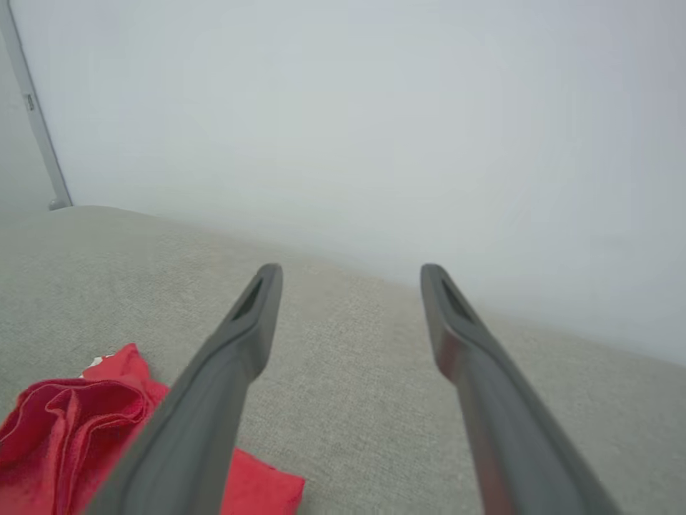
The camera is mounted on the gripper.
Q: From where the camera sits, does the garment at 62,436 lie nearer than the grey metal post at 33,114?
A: yes
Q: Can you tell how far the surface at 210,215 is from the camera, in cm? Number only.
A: 76.8
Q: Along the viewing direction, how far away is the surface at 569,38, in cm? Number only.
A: 39.2
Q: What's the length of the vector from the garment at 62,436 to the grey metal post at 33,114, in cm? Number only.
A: 103.5
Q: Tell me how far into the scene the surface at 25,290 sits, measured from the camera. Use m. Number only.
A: 0.393
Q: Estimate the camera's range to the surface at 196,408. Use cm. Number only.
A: 6.5
